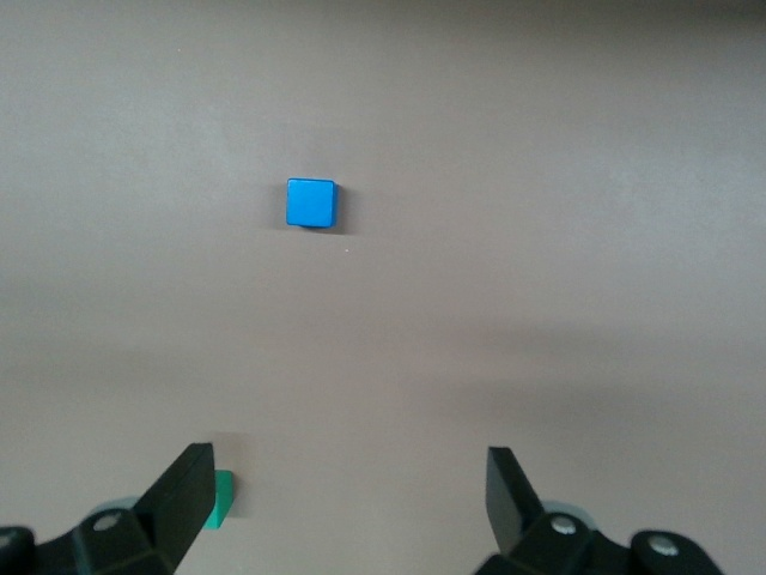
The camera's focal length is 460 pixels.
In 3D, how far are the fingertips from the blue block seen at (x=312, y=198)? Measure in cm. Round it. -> 37 centimetres.
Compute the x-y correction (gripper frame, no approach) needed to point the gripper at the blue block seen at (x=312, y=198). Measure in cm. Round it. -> 6 centimetres to the left; 12 centimetres up.
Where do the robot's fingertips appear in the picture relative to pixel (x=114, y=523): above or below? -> Above.
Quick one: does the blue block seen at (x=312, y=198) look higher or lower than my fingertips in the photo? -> Higher.
